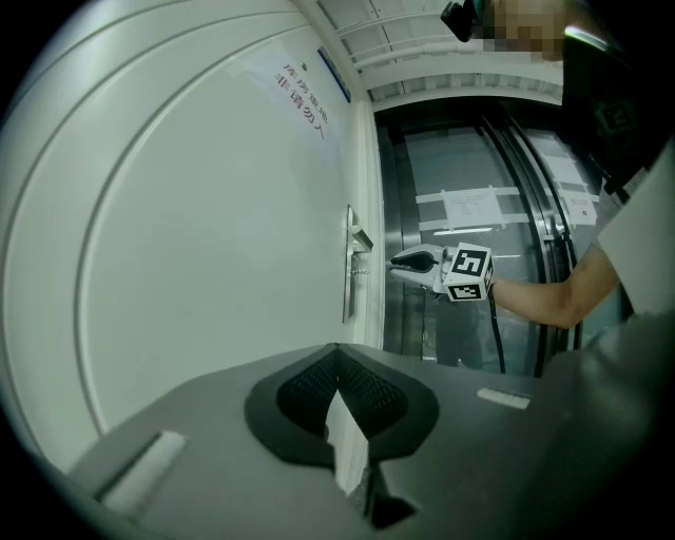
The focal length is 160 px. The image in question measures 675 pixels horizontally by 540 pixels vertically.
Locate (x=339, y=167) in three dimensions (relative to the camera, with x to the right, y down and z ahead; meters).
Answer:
(0.010, -0.281, 0.391)

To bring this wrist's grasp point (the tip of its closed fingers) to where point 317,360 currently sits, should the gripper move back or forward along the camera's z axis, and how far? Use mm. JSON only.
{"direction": "back", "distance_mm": 27}

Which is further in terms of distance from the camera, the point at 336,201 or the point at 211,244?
the point at 336,201

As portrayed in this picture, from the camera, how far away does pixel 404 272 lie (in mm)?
318

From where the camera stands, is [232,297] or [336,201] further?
[336,201]

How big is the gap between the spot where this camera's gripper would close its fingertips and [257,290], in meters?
0.130

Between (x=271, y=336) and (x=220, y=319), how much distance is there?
0.077 m

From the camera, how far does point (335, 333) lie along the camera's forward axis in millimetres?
355

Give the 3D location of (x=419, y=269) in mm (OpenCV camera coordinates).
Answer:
(185, 0, 327)

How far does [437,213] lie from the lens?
0.754 metres

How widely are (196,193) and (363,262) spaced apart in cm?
42.1

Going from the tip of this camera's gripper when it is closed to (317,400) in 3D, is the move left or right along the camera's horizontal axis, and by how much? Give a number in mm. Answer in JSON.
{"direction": "left", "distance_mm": 18}

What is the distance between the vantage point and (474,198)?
0.658 m

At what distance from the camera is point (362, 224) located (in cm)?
50.1

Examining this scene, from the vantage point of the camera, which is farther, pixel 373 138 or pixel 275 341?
pixel 373 138

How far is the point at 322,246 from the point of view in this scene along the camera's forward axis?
1.036ft

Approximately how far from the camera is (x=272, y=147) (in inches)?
7.62

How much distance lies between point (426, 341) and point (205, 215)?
0.903 metres

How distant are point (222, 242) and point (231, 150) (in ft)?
0.366

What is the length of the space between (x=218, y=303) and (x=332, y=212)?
0.966 feet

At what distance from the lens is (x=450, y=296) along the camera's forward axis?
25.4 cm

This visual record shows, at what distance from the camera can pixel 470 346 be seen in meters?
0.575

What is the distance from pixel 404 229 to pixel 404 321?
49.4 centimetres

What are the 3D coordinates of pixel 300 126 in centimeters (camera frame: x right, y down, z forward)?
(-6.8, -27.9, 24.2)

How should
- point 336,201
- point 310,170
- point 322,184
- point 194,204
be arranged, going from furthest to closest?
1. point 336,201
2. point 322,184
3. point 310,170
4. point 194,204

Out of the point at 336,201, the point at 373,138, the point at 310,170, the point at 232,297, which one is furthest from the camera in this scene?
the point at 373,138

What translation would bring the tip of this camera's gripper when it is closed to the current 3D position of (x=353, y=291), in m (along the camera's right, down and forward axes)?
(0.042, 0.007, 0.315)
